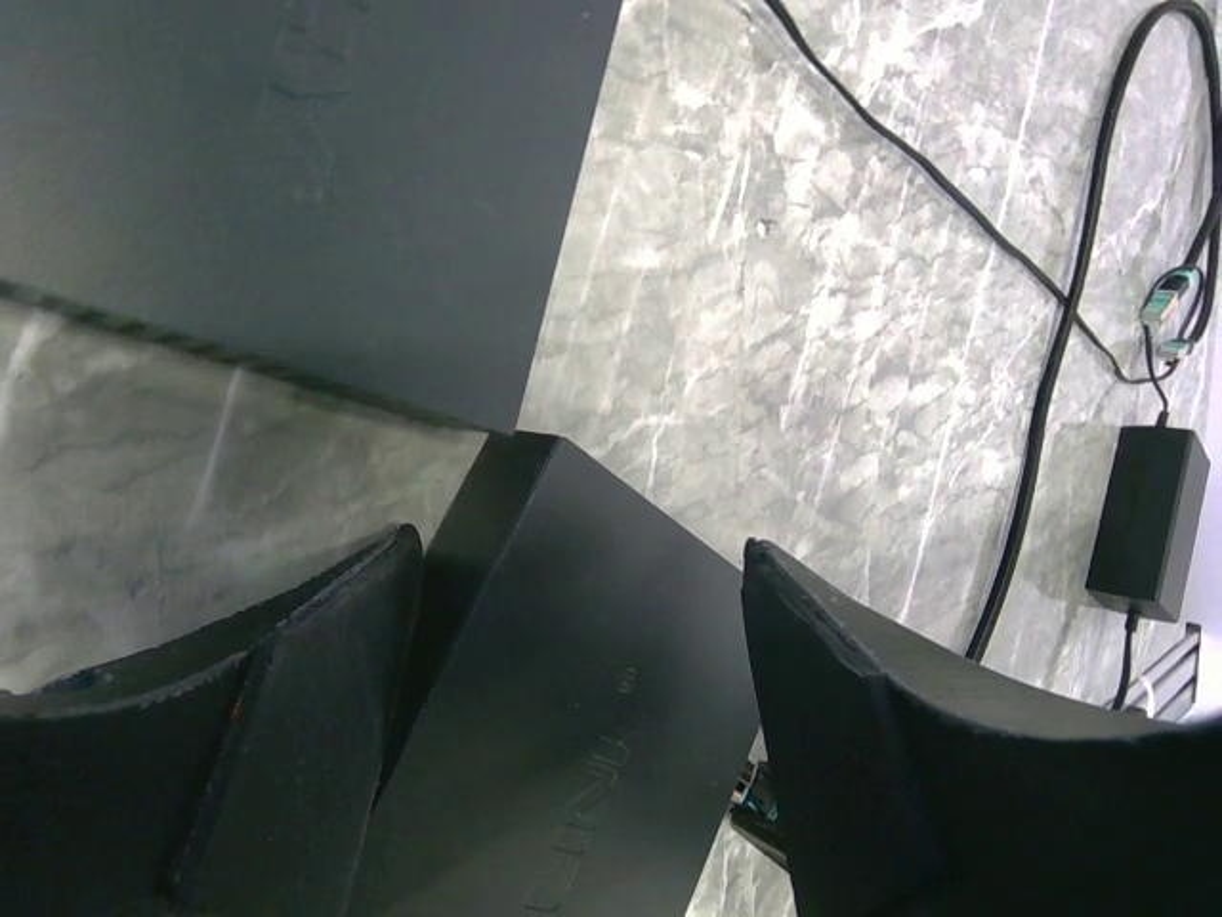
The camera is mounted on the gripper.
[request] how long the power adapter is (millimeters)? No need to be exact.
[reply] 111 mm.
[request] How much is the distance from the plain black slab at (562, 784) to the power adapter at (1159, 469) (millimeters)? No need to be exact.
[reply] 436 mm.
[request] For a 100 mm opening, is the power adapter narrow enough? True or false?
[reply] True.
